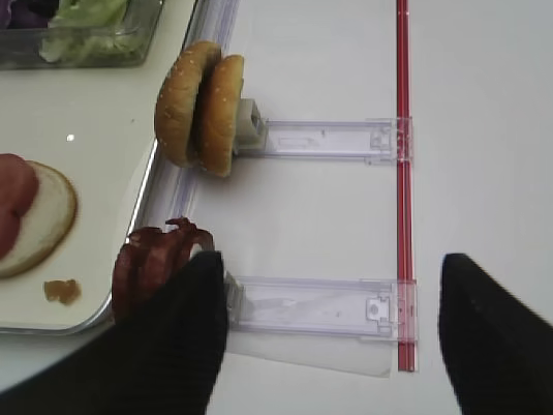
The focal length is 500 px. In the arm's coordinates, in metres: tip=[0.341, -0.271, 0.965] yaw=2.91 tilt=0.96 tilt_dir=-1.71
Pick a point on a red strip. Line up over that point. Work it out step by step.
Red strip: pixel (405, 260)
Going straight down, the gripper lands at: (379, 403)
Error right in the picture ≈ 0.022 m
Error up in the picture ≈ 0.085 m
Picture right, in the arm's axes = (cos(yaw), sin(yaw)) = (cos(2.91), sin(2.91)) = (-0.973, 0.230)
Picture up, in the arm's axes = (-sin(yaw), cos(yaw)) = (-0.230, -0.973)
Move = error right * picture right + error up * picture up = 0.022 * (-0.973, 0.230) + 0.085 * (-0.230, -0.973) = (-0.041, -0.078) m
New position = tip + move = (0.341, -0.271) + (-0.041, -0.078) = (0.300, -0.349) m
Distance to move = sqrt((-0.041)^2 + (-0.078)^2) = 0.088 m
Lined up before the move (within 0.02 m)? 0.088 >= 0.02, so no
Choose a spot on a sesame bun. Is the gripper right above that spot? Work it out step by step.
Sesame bun: pixel (193, 64)
Going straight down, the gripper lands at: (379, 403)
Error right in the picture ≈ -0.105 m
Error up in the picture ≈ 0.187 m
Picture right, in the arm's axes = (cos(yaw), sin(yaw)) = (cos(2.91), sin(2.91)) = (-0.973, 0.230)
Picture up, in the arm's axes = (-sin(yaw), cos(yaw)) = (-0.230, -0.973)
Move = error right * picture right + error up * picture up = -0.105 * (-0.973, 0.230) + 0.187 * (-0.230, -0.973) = (0.059, -0.206) m
New position = tip + move = (0.341, -0.271) + (0.059, -0.206) = (0.400, -0.477) m
Distance to move = sqrt(0.059^2 + (-0.206)^2) = 0.214 m
Lined up (within 0.02 m)? 0.214 >= 0.02, so no
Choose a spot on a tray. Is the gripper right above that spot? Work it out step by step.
Tray: pixel (84, 121)
Going straight down, the gripper lands at: (379, 403)
Error right in the picture ≈ -0.231 m
Error up in the picture ≈ 0.210 m
Picture right, in the arm's axes = (cos(yaw), sin(yaw)) = (cos(2.91), sin(2.91)) = (-0.973, 0.230)
Picture up, in the arm's axes = (-sin(yaw), cos(yaw)) = (-0.230, -0.973)
Move = error right * picture right + error up * picture up = -0.231 * (-0.973, 0.230) + 0.210 * (-0.230, -0.973) = (0.176, -0.257) m
New position = tip + move = (0.341, -0.271) + (0.176, -0.257) = (0.517, -0.528) m
Distance to move = sqrt(0.176^2 + (-0.257)^2) = 0.311 m
Lined up (within 0.02 m)? 0.311 >= 0.02, so no
